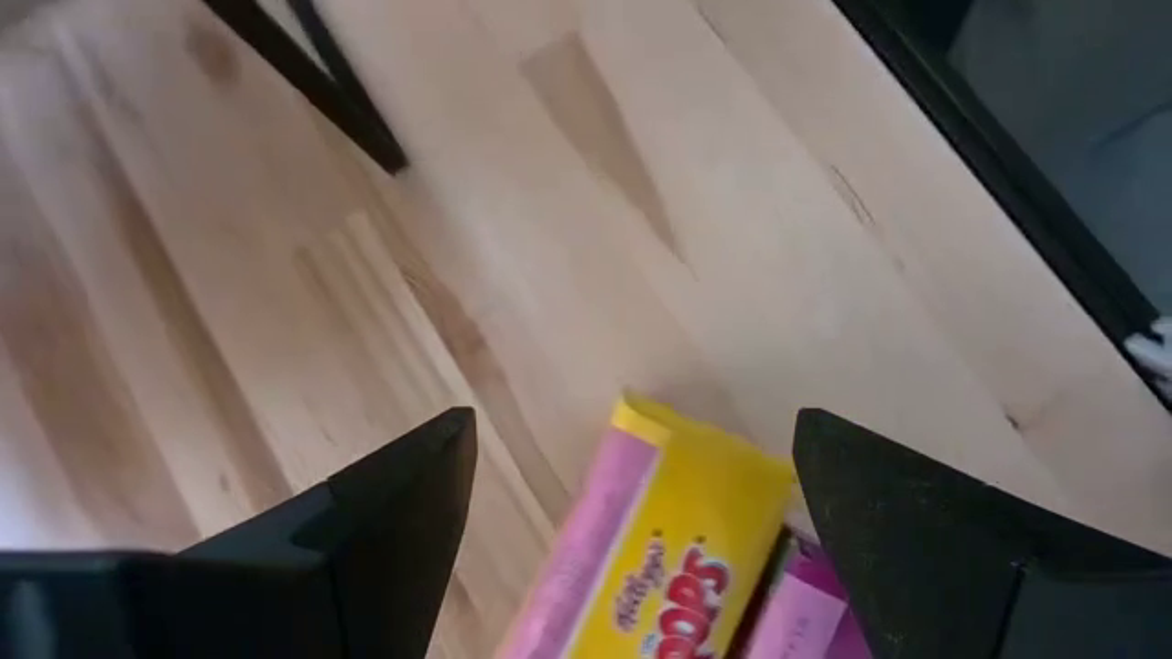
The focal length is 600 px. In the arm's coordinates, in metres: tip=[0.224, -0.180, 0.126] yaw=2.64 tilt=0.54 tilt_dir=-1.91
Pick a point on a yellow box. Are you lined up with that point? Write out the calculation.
Yellow box: pixel (663, 533)
Where the gripper would land: (645, 439)
Offset right in the picture: about 0.003 m
Offset up in the picture: about -0.018 m
Picture right, in the arm's axes = (cos(yaw), sin(yaw)) = (cos(2.64), sin(2.64)) = (-0.877, 0.481)
Picture up, in the arm's axes = (-sin(yaw), cos(yaw)) = (-0.481, -0.877)
Move = offset right * picture right + offset up * picture up = 0.003 * (-0.877, 0.481) + (-0.018) * (-0.481, -0.877) = (0.006, 0.017) m
Target = tip + move = (0.224, -0.180) + (0.006, 0.017) = (0.230, -0.163) m
Length of the move = sqrt(0.006^2 + 0.017^2) = 0.018 m
Lined up (within 0.02 m)? 0.018 < 0.02, so yes
